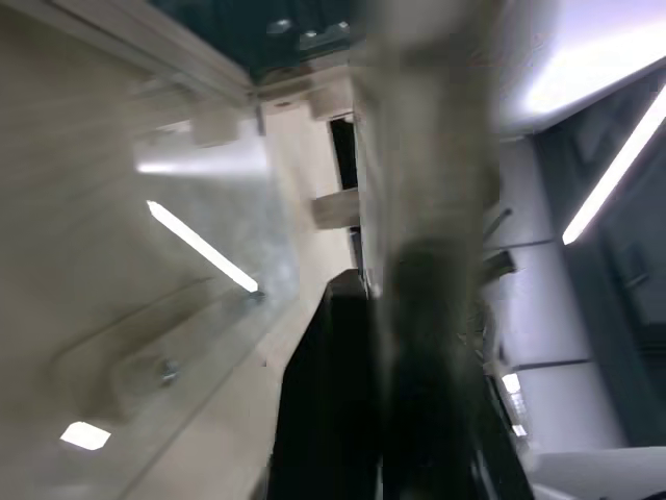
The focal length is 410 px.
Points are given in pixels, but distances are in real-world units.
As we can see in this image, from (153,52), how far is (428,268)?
0.18 m

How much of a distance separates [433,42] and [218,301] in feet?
0.57

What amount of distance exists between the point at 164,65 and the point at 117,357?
0.429 feet

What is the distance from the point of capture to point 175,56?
0.19 metres

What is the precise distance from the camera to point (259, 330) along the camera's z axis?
23.7cm

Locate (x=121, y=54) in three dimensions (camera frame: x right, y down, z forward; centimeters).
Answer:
(-8.5, -7.9, 16.3)

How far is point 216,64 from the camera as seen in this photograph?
0.23 metres

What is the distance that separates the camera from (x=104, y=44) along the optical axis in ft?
0.51

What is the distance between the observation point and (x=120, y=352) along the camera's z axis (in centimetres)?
14.4

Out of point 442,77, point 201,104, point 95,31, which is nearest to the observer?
point 442,77

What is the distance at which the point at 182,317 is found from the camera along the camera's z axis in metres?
0.17

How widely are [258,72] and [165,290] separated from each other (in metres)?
0.17

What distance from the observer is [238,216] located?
0.762 ft

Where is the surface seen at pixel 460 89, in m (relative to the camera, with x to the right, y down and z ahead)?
(0.017, -0.021, 0.053)

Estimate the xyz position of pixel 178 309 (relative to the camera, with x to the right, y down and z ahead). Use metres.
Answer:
(-0.066, 0.025, 0.174)

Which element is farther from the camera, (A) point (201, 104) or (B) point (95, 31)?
(A) point (201, 104)

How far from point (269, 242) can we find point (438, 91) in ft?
0.73

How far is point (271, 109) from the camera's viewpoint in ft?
0.98

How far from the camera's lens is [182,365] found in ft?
0.56

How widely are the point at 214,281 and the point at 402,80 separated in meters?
0.16

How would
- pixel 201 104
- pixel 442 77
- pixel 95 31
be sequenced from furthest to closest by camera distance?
pixel 201 104 → pixel 95 31 → pixel 442 77

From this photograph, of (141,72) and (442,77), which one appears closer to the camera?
(442,77)
